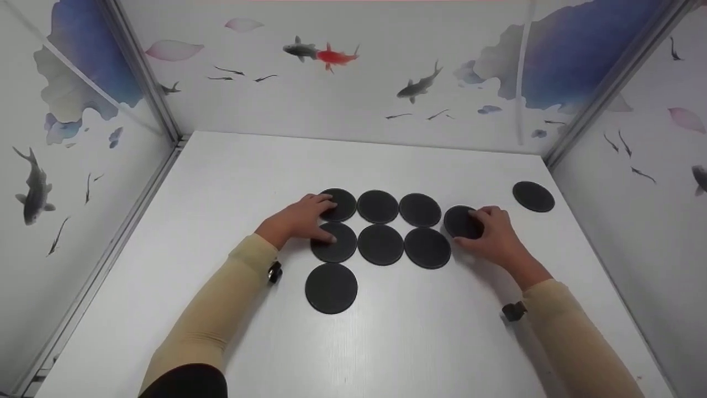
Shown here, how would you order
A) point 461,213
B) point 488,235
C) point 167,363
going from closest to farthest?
point 167,363 < point 488,235 < point 461,213

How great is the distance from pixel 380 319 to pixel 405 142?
571mm

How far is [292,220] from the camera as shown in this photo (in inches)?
24.20

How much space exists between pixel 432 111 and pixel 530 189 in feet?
1.176

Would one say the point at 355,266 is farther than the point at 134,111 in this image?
No

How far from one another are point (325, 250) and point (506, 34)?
0.659 metres

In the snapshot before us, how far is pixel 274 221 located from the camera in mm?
602

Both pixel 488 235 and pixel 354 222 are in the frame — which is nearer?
pixel 488 235

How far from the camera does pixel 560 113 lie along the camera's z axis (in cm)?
83.4

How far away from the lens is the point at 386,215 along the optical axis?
29.69 inches

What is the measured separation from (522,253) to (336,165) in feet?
2.801

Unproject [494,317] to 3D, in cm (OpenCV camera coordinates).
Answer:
(29.8, 24.4, 60.0)

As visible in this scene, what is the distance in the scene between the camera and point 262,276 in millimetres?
546

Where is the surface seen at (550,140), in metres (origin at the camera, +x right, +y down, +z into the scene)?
(0.624, -0.177, 0.905)

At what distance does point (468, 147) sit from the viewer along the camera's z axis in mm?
958

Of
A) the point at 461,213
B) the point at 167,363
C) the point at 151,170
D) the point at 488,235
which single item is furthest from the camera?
the point at 151,170

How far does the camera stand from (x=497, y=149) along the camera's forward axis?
37.48 inches

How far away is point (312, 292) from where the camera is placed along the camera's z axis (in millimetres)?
613

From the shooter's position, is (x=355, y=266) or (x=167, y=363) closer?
(x=167, y=363)

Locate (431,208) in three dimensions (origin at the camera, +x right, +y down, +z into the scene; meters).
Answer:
(0.222, 0.027, 0.778)

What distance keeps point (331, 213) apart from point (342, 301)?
0.228 m

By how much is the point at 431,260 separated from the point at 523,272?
0.183 meters

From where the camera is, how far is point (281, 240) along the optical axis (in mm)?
581
